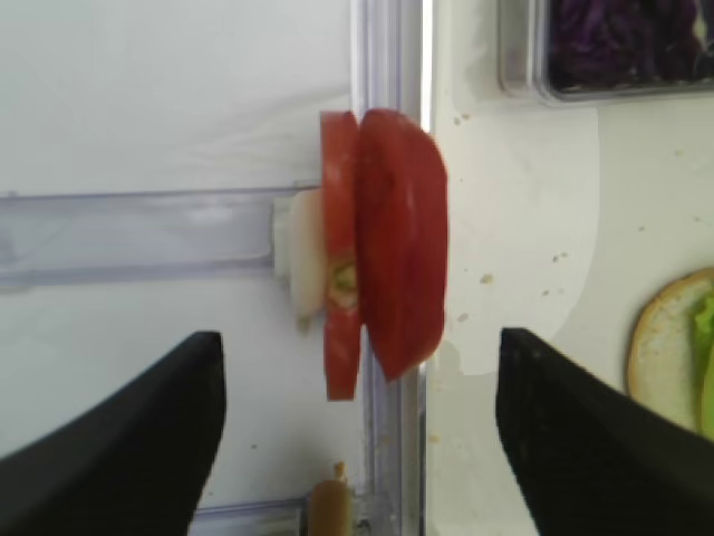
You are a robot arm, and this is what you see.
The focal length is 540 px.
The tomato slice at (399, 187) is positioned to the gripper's right.
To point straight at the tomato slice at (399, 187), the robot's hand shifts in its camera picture up.
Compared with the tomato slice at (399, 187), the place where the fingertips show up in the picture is lower.
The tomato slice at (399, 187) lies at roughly 6.0 inches from the camera.
